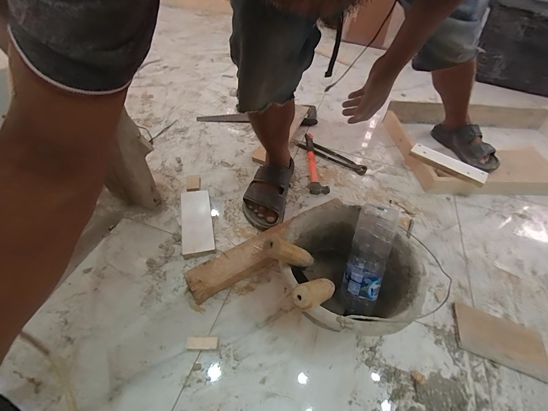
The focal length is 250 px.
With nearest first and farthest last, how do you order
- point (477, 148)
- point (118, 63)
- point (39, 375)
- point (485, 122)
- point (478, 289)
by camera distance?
point (118, 63) → point (39, 375) → point (478, 289) → point (477, 148) → point (485, 122)

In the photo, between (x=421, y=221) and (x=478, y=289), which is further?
(x=421, y=221)

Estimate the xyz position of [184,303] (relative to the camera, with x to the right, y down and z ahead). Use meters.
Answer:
(-0.178, 0.196, 0.508)

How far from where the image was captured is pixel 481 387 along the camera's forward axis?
0.449 metres

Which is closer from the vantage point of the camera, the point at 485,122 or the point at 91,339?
the point at 91,339

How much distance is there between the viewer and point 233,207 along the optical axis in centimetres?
67.8

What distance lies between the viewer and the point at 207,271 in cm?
51.5

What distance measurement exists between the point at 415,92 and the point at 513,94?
1.652 feet

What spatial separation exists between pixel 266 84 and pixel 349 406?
0.527 metres

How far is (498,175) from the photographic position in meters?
0.828

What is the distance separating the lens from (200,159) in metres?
0.788

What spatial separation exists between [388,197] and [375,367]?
45.1cm

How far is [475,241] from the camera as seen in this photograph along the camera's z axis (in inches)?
25.73

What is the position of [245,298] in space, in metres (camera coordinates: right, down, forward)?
(-0.059, 0.192, 0.523)

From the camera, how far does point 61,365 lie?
42.3cm

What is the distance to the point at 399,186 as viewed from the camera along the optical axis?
79.1 centimetres

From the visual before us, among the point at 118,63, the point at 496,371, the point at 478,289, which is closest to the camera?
the point at 118,63

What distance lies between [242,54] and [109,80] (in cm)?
20.0

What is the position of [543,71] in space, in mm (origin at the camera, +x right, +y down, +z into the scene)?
(1259, -625, 1188)

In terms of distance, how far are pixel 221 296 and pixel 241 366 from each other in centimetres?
13.2

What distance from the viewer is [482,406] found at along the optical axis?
43.0 centimetres

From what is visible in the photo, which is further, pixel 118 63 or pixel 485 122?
pixel 485 122

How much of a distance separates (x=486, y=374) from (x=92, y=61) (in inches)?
28.14
